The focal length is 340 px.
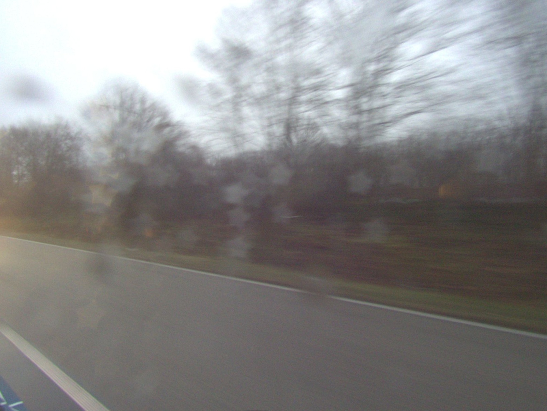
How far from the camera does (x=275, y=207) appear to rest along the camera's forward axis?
13442 mm

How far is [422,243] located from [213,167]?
30.3 feet

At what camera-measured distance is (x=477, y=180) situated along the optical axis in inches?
347

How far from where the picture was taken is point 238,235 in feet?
41.0

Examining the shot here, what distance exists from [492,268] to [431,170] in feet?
12.5

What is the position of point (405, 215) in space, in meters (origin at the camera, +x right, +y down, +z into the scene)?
(3.75, 0.27, 9.91)

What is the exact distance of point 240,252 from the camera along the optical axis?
1114 centimetres

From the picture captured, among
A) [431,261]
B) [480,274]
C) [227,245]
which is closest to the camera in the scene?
[480,274]

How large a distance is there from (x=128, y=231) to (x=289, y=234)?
10.1m

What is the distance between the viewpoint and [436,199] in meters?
9.86

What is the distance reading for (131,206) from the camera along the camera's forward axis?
19.2 m

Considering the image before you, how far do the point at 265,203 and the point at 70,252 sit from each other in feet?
23.4

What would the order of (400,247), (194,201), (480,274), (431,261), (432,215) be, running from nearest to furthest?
(480,274) → (431,261) → (400,247) → (432,215) → (194,201)

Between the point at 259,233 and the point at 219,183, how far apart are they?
13.6 feet

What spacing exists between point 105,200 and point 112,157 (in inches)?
238

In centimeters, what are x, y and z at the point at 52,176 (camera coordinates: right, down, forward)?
(-1850, -238, 2777)

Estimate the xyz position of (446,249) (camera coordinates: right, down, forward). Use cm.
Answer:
(404, 101, 820)

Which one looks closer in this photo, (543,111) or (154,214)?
(543,111)

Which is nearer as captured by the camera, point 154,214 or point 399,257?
point 399,257

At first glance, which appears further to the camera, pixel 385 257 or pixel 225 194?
pixel 225 194

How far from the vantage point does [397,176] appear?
32.6 ft

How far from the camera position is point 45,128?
131ft

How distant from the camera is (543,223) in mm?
7913
